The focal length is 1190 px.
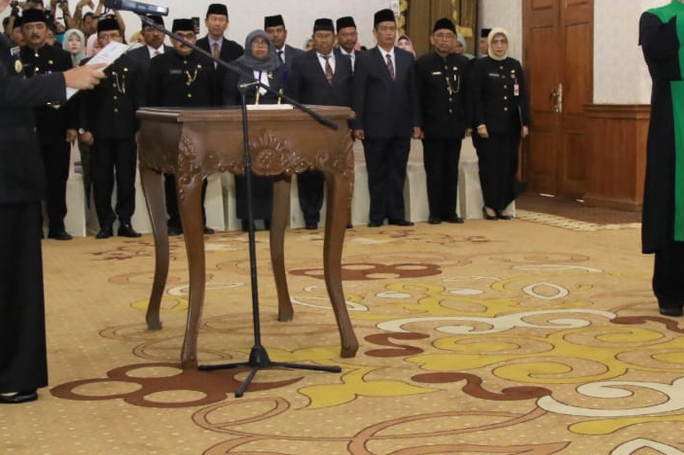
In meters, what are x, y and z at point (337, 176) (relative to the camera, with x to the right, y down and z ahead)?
(-0.02, -0.19, 4.36)

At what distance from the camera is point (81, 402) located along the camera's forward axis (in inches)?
151

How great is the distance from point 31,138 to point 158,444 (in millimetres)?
1132

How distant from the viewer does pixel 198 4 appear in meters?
14.0

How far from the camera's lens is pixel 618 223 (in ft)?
29.1

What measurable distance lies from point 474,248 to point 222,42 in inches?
123

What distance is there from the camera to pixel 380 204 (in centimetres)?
926

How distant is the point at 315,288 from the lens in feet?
19.8

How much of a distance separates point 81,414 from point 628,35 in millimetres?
7222

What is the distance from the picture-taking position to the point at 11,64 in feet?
12.5

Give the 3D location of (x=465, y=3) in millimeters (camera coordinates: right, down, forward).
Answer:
(1308, -2375, 12537)

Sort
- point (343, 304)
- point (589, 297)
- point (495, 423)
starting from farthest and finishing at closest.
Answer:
point (589, 297) → point (343, 304) → point (495, 423)

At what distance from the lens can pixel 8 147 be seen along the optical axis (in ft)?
12.4

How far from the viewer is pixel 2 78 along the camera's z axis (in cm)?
369

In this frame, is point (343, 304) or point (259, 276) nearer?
point (343, 304)

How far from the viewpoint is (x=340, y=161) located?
4.35 meters

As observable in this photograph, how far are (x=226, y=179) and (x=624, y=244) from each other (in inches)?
123

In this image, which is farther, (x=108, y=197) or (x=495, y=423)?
(x=108, y=197)

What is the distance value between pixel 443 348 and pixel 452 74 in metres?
5.24

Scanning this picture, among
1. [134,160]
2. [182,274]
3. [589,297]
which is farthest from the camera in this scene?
[134,160]

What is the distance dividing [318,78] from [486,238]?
6.69 ft

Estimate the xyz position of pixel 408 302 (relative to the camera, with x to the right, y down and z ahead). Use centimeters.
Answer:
(31, 35, 557)

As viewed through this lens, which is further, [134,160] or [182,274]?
[134,160]
